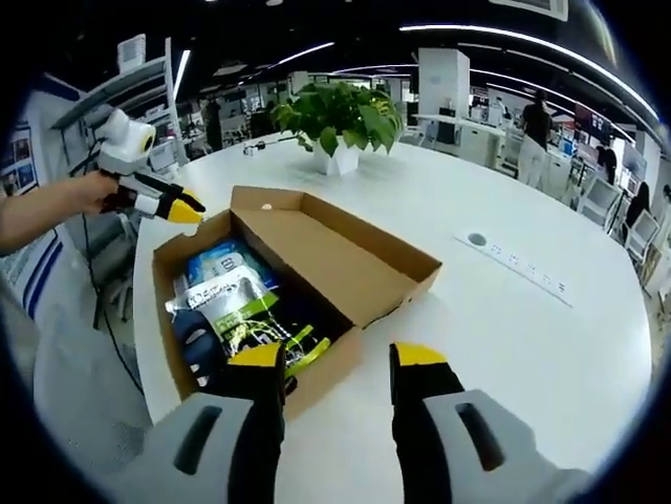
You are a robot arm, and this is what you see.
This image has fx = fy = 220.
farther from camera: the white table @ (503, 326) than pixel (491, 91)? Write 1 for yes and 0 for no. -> 0
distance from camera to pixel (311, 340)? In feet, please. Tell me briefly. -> 0.6 ft.
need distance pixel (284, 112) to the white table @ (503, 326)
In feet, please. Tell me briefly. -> About 2.3 ft, straight-line.
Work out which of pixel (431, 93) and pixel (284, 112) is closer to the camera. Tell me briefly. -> Looks like pixel (284, 112).
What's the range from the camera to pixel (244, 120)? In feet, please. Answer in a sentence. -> I'd say 15.3 ft.
